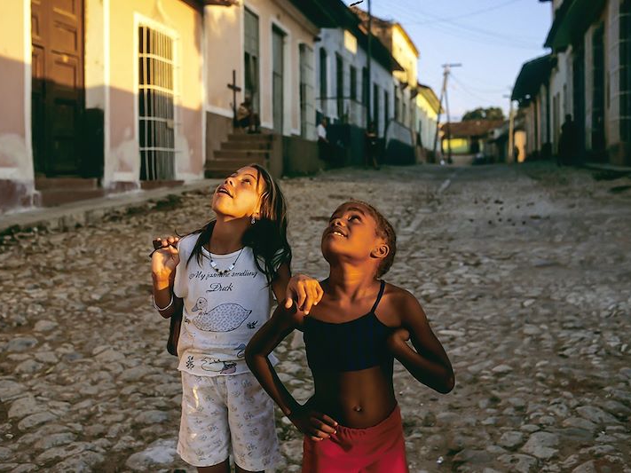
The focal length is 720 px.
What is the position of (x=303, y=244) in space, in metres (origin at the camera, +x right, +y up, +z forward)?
(-0.12, -0.08, 7.33)

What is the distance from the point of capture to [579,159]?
816 inches

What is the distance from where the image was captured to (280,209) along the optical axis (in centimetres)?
232

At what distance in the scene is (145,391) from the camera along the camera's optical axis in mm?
3576

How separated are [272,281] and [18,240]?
17.7ft

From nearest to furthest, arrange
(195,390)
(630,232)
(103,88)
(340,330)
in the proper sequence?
(340,330), (195,390), (630,232), (103,88)

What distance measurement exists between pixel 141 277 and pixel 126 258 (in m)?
0.70

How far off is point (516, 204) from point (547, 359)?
6929 millimetres

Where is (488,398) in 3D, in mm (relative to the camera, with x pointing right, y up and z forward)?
(806, -752, 3334)

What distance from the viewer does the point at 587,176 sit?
14.1m

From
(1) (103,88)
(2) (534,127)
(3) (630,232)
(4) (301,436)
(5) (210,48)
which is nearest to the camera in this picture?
(4) (301,436)

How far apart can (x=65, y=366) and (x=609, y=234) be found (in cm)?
523

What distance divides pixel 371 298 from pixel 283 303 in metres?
0.22

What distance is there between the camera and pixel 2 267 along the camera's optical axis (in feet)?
19.4

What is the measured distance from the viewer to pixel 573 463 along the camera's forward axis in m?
2.61

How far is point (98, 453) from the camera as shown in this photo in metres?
2.90

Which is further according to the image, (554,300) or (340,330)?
(554,300)

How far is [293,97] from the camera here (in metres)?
17.3

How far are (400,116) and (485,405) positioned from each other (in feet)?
117

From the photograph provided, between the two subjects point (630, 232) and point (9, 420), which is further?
point (630, 232)

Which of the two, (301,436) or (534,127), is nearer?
(301,436)

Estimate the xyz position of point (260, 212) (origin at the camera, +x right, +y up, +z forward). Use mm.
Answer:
(-174, 76, 2277)

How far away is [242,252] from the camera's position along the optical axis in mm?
2237
